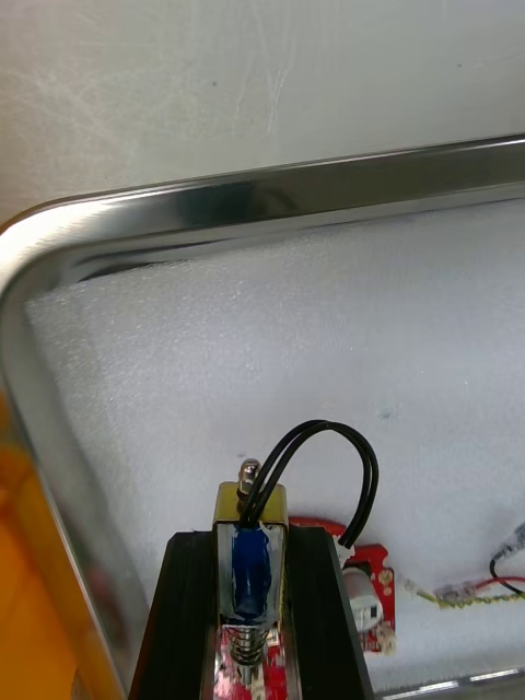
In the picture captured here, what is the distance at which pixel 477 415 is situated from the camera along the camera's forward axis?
160 millimetres

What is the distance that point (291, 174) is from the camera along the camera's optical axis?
100 millimetres

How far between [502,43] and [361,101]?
4.4 centimetres

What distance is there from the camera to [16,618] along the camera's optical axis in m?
0.174

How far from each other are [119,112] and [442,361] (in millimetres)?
131

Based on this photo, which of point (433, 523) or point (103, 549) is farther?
point (433, 523)

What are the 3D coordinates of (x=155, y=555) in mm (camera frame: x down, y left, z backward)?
(84, 37, -166)

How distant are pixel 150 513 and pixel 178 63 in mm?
149

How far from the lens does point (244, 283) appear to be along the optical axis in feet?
0.447

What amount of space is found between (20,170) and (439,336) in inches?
5.60

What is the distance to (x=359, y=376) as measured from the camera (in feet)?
0.493

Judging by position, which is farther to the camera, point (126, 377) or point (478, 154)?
point (126, 377)

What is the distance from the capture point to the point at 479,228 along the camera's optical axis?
0.137 meters

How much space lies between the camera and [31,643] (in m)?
0.179

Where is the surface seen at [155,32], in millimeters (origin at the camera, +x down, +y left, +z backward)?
(-83, 26, -115)

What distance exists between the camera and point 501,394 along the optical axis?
158 mm

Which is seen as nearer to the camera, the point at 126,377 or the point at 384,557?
the point at 126,377

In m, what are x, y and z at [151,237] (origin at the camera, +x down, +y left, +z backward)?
(-0.024, 0.024, -0.103)

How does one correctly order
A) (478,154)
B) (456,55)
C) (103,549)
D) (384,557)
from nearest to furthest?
(478,154) → (456,55) → (103,549) → (384,557)

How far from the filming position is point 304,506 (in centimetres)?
16.6

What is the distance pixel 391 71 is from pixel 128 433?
14.1cm

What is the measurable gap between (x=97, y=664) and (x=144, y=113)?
19.0cm

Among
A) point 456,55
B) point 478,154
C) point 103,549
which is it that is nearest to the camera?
point 478,154
